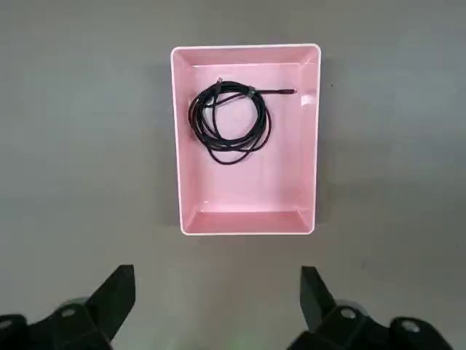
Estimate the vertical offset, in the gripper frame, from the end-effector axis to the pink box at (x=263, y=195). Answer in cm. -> 3.9 centimeters down
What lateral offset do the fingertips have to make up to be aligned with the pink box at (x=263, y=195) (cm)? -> 6.2 centimeters to the right
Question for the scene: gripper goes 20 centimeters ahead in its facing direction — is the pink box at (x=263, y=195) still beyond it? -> Yep
